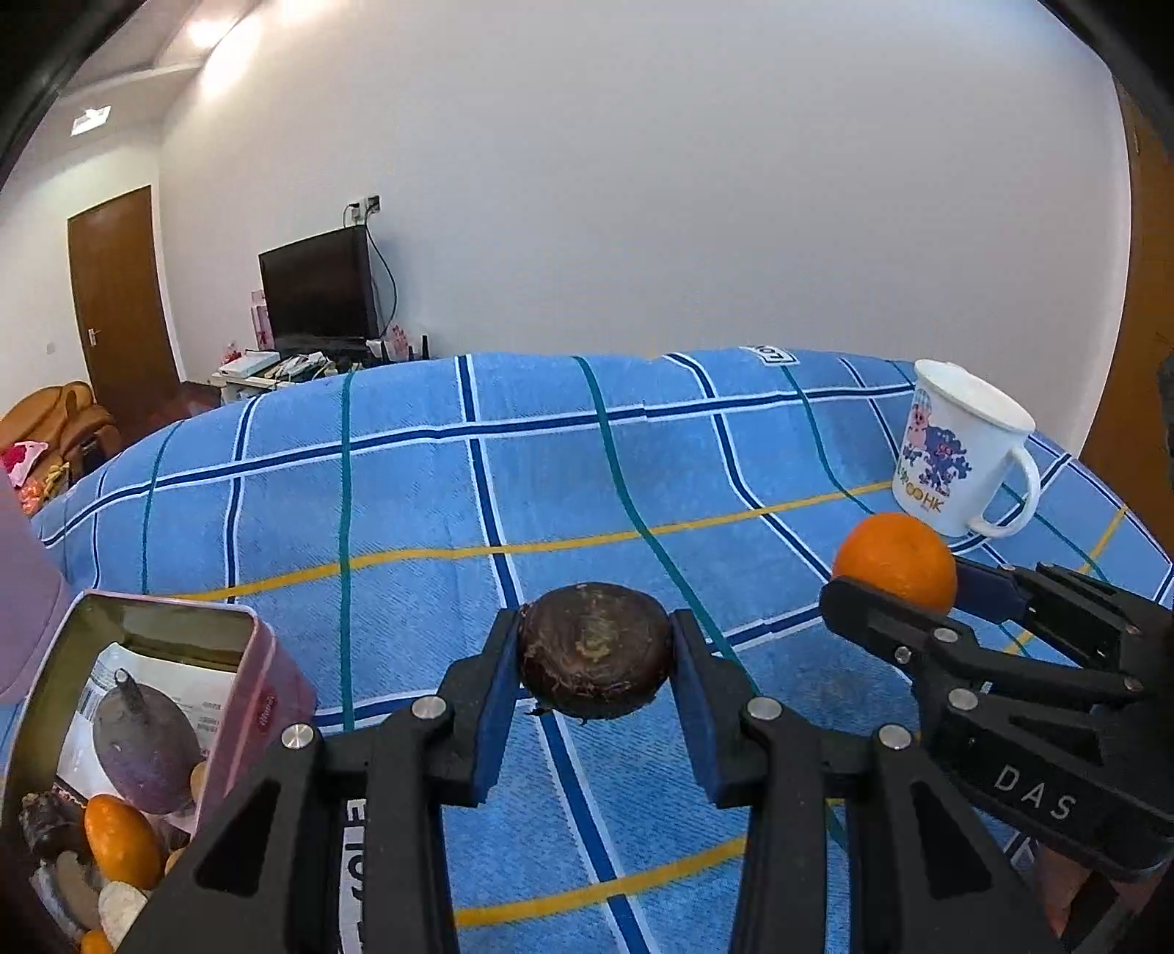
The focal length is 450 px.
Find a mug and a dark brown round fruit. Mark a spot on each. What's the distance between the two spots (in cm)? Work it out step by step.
Mug: pixel (954, 453), depth ~ 21.0 cm
Dark brown round fruit: pixel (595, 649), depth ~ 10.0 cm
Difference across the image ~ 23.2 cm
Depth difference = 21.0 - 10.0 = 11.0 cm
Total distance = sqrt(difference across the image**2 + depth difference**2) = sqrt(23.2**2 + 11.0**2) = 25.7 cm
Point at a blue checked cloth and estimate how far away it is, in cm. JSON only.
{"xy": [439, 508], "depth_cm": 23.3}
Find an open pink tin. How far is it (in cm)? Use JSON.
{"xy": [253, 706], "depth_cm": 10.4}
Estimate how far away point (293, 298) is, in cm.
146.3
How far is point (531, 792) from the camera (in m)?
0.125
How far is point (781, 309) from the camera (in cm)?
102.2
